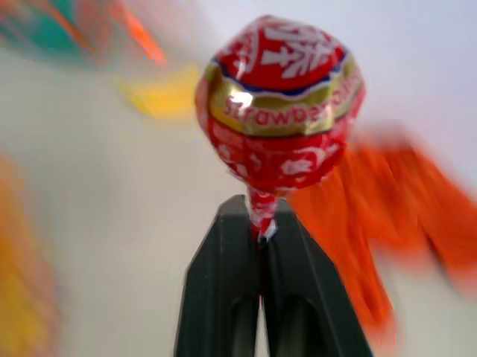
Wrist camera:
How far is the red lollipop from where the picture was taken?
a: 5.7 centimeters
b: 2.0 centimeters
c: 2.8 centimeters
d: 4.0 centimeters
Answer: a: 5.7 centimeters
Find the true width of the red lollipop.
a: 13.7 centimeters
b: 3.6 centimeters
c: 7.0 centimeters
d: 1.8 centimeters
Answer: b: 3.6 centimeters
